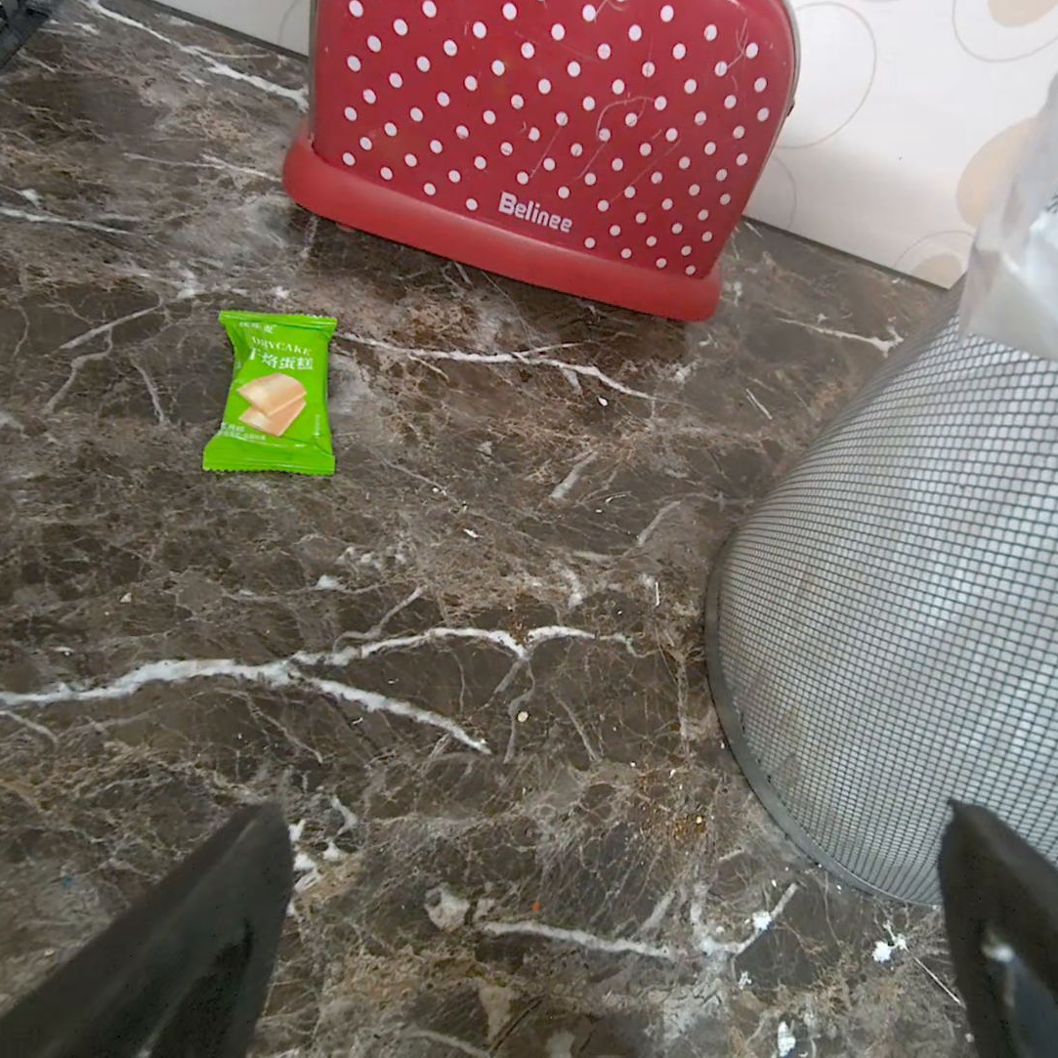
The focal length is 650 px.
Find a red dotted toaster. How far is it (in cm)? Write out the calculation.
Position in the image: (547, 110)
Edges: (311, 10), (781, 127)
Apparent span = sqrt((781 - 311)**2 + (127 - 10)**2) = 484 px
Real span ~ 24.5 cm
Distance = focal length * real span / apparent span = 650 * 24.5 / 484 = 32.9 cm
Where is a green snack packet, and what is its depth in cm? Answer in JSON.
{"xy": [272, 393], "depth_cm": 31.3}
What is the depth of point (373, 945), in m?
0.239
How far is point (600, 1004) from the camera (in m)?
0.255
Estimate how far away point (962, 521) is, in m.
0.196
